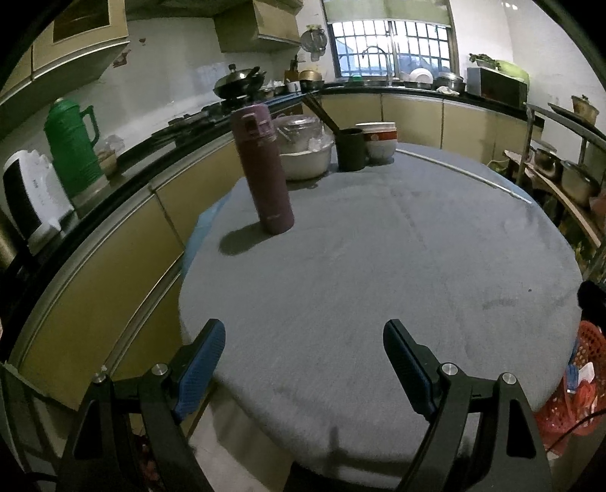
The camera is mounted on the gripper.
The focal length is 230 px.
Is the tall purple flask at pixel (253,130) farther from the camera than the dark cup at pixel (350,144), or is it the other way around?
The dark cup
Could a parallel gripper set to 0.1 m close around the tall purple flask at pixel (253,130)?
Yes
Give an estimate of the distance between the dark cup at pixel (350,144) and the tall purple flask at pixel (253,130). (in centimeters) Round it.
Approx. 32 cm
